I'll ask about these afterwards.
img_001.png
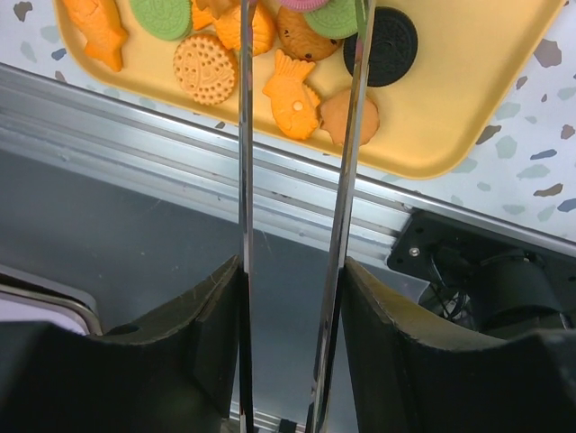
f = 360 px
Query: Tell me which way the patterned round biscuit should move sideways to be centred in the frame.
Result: right
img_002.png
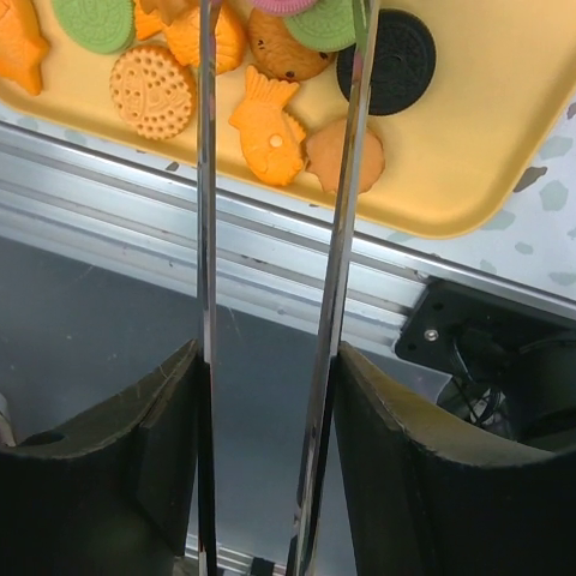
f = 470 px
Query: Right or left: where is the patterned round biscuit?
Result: left
